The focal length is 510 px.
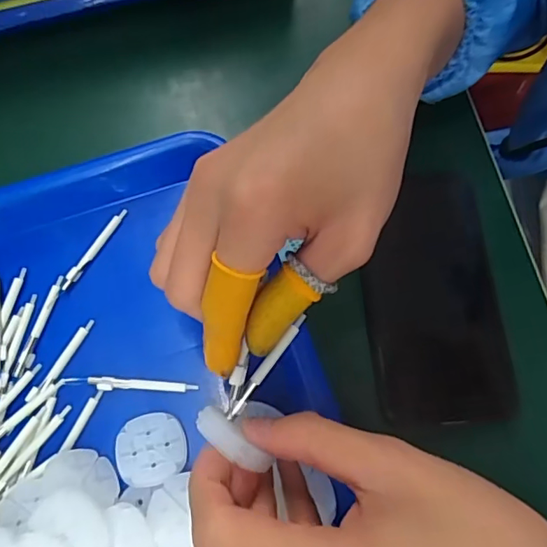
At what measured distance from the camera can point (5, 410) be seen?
26.9cm

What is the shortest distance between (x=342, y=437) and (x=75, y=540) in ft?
0.415

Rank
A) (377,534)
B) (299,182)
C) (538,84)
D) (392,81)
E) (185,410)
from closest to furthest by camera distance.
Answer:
(377,534), (299,182), (392,81), (185,410), (538,84)

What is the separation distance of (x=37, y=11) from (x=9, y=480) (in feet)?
0.940

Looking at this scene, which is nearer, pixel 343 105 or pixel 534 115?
pixel 343 105

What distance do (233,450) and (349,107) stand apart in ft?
0.474

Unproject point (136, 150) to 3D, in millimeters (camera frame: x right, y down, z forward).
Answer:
(-83, -74, 304)

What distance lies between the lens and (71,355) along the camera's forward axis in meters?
0.284

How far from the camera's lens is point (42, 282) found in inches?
11.72

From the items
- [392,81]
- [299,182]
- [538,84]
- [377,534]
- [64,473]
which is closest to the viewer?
[377,534]

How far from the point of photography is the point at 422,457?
0.198 metres

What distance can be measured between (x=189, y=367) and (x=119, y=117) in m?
0.196

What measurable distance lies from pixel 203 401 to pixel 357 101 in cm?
17.3

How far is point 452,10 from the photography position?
243mm

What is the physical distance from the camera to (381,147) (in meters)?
0.198

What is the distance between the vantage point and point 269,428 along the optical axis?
212 millimetres

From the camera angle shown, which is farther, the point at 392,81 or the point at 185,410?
the point at 185,410

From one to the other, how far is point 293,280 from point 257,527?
0.095 m

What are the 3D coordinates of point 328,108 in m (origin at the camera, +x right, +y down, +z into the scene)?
(0.021, -0.064, 0.198)

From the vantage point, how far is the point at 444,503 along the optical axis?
0.172 metres

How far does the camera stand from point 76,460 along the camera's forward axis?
257 mm

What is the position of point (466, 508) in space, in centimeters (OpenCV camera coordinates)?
(6.3, 7.7, 17.1)
